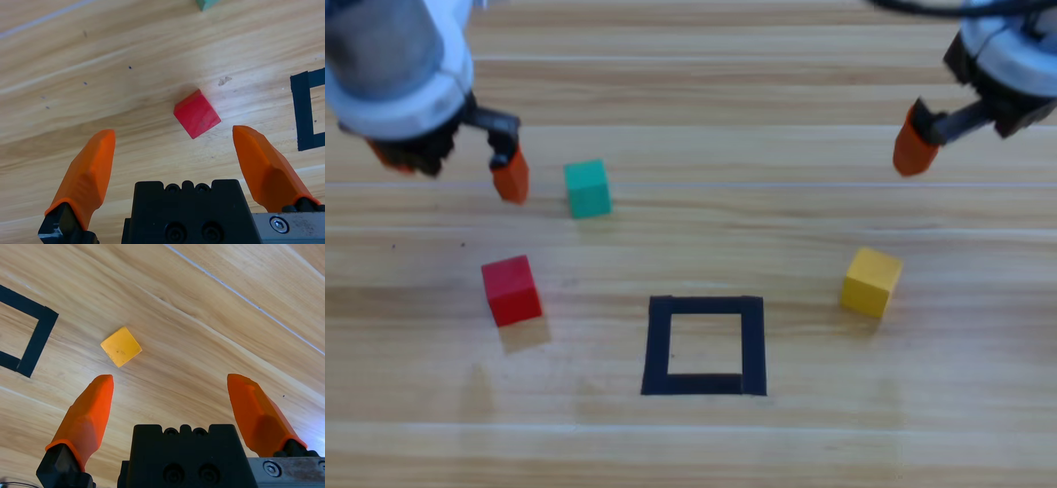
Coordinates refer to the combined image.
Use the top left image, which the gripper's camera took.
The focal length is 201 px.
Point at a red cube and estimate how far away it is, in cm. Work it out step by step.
Location: (197, 114)
Edges: (181, 125), (210, 105)
Apparent size = √((210 − 181)² + (125 − 105)²) = 35 px
Actual size ≈ 4.0 cm
Distance = focal length × actual size ÷ apparent size = 201 × 4.0 ÷ 35 = 23.0 cm
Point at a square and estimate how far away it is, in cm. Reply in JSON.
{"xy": [304, 112], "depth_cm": 25.2}
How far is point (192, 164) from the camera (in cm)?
29.2
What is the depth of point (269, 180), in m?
0.098
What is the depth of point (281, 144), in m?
0.269
